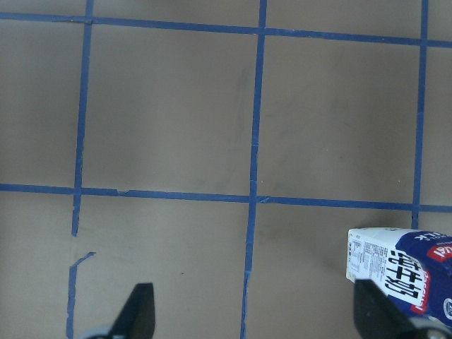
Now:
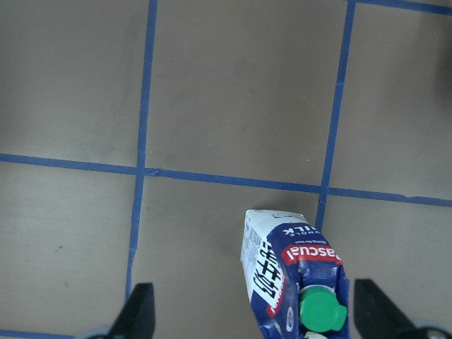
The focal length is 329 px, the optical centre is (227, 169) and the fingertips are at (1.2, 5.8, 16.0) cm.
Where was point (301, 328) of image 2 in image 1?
out of view
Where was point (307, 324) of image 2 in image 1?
out of view
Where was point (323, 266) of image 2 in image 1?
out of view
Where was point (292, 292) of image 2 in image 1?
[444, 286]
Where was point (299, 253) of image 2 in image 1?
[446, 252]
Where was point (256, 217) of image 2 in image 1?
[368, 233]
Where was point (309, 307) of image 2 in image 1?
out of view
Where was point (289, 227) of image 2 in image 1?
[419, 235]
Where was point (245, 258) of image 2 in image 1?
[362, 271]
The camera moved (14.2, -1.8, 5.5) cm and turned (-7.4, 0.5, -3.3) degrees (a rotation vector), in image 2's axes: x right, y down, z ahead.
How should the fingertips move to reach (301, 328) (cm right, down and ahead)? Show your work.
In image 1: out of view, so can't triangulate
Estimated depth ≈ 24.8 cm
Right of the camera = (x - centre x) * depth / focal length = (301 - 227) * 24.8 / 329 = 5.6 cm
Down from the camera = (y - centre y) * depth / focal length = (328 - 169) * 24.8 / 329 = 12.0 cm
Offset = (right, down, depth) - fingertips = (5.6, 12.0, 24.8) - (1.2, 5.8, 16.0) = (4.4, 6.2, 8.8) cm
If I closed now, would that point be between the fingertips? no
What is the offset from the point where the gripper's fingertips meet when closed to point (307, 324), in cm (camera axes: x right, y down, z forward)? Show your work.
In image 1: out of view, so can't triangulate
Estimated depth ≈ 24.2 cm
Right of the camera = (x - centre x) * depth / focal length = (307 - 227) * 24.2 / 329 = 5.9 cm
Down from the camera = (y - centre y) * depth / focal length = (324 - 169) * 24.2 / 329 = 11.4 cm
Offset = (right, down, depth) - fingertips = (5.9, 11.4, 24.2) - (1.2, 5.8, 16.0) = (4.7, 5.6, 8.2) cm
If I closed now, would that point be between the fingertips? no
